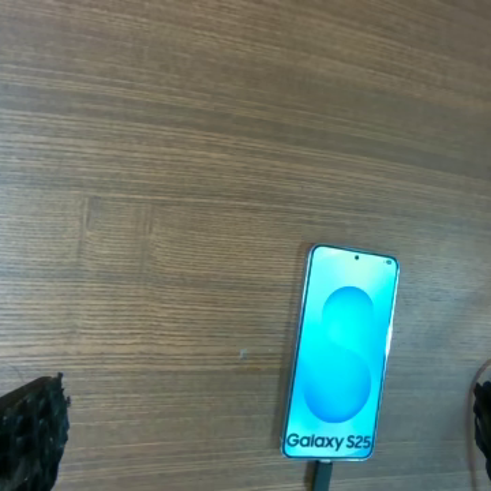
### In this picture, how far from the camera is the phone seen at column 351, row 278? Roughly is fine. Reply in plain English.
From the lens, the phone seen at column 351, row 278 is about 0.31 metres away.

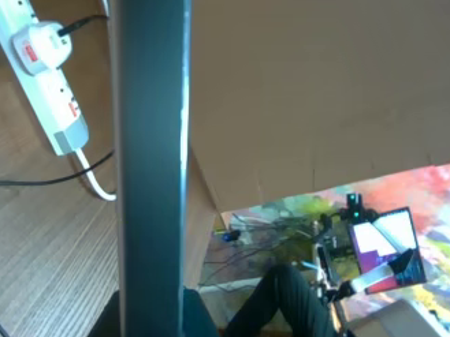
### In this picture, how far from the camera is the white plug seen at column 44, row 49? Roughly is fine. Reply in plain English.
From the lens, the white plug seen at column 44, row 49 is about 0.47 metres away.

